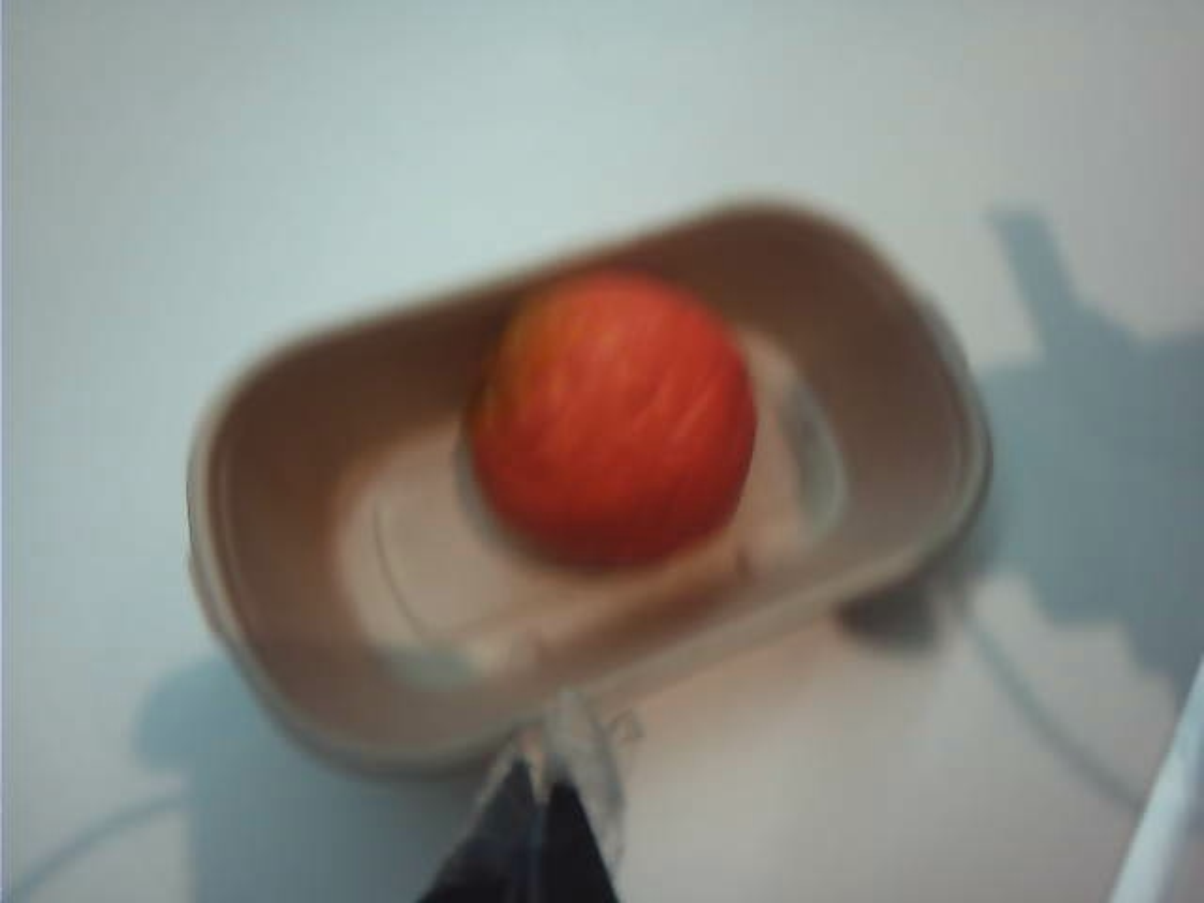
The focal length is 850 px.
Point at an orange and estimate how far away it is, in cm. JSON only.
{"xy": [614, 418], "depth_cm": 18.3}
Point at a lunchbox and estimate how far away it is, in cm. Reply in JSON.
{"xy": [247, 567], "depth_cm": 19.7}
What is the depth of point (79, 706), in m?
0.22
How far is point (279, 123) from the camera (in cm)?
27.8
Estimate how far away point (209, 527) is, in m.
0.19
